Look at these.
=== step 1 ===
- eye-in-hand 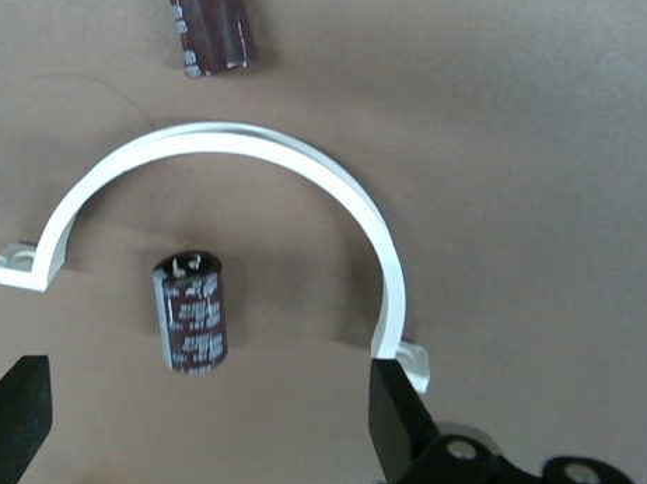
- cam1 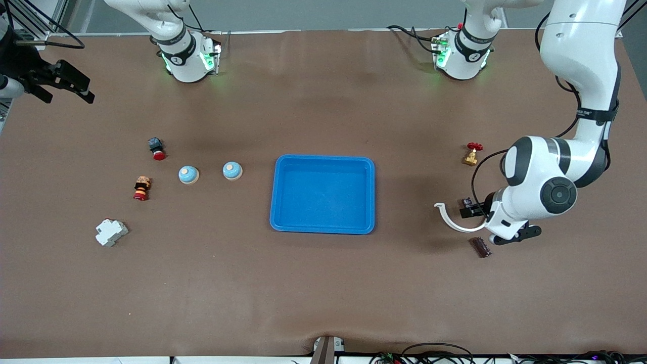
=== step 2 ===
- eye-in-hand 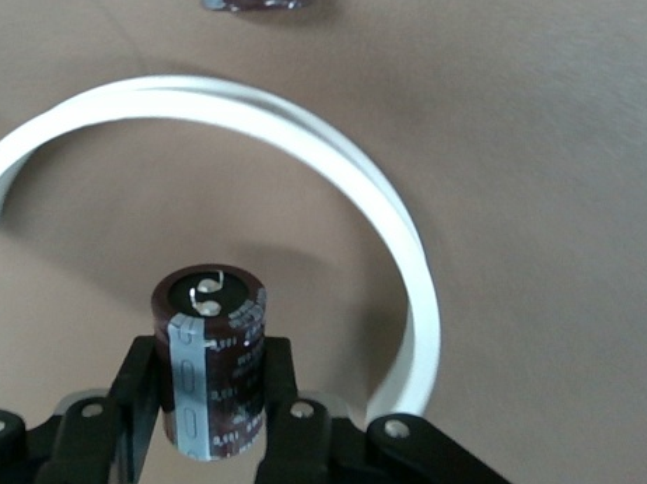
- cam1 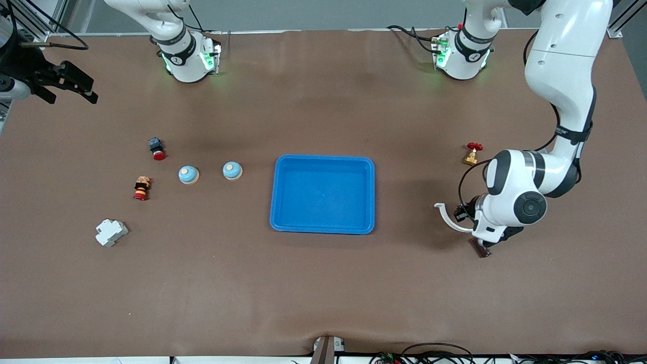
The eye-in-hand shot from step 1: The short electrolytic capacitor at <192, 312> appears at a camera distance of 22.8 centimeters.
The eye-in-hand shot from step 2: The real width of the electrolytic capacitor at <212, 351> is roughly 2.6 centimeters.
